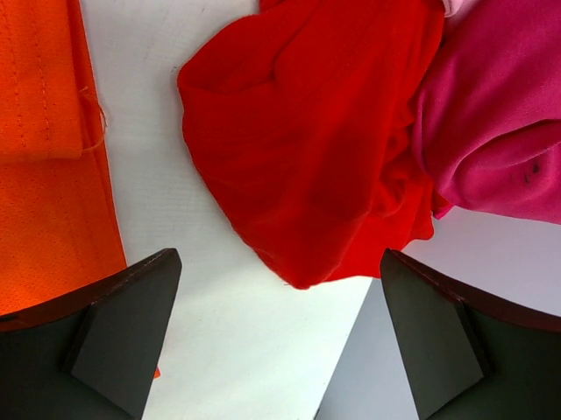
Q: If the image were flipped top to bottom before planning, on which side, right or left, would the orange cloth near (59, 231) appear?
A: left
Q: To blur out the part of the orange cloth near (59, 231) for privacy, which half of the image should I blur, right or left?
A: left
